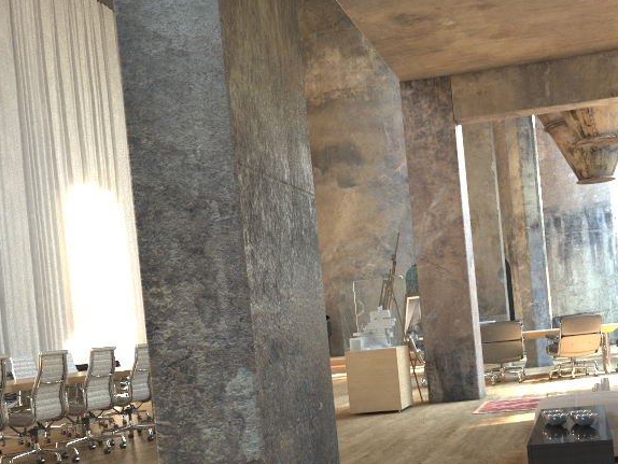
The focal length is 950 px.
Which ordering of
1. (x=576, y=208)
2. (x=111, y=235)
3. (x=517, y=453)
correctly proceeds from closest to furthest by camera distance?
(x=517, y=453) → (x=111, y=235) → (x=576, y=208)

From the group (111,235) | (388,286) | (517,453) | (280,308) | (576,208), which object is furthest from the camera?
(388,286)

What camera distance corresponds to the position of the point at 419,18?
927 cm

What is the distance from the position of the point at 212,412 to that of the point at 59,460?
4939 millimetres

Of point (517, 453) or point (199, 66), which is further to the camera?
point (517, 453)

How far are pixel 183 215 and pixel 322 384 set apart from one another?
4.01 ft

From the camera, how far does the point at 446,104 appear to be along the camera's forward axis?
1135 cm

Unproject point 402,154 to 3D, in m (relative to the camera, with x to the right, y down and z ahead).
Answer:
(2.52, -2.06, 25.75)

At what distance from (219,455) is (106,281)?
56.1 ft

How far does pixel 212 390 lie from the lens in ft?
12.2

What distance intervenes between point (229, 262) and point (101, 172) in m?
17.6

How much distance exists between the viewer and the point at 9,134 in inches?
696

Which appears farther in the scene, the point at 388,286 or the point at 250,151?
the point at 388,286

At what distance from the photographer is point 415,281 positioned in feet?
84.0

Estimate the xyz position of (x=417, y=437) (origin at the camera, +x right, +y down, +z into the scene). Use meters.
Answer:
(0.91, 1.72, 7.78)

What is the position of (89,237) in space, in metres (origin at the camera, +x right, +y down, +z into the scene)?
(-4.48, 0.15, 20.00)

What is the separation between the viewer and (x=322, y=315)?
470 cm

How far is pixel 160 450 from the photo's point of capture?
12.3ft

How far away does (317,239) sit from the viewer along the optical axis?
478cm

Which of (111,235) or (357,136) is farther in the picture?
(357,136)

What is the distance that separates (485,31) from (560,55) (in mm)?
1510

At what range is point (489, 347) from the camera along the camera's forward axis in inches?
514

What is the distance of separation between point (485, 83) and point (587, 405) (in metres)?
6.33
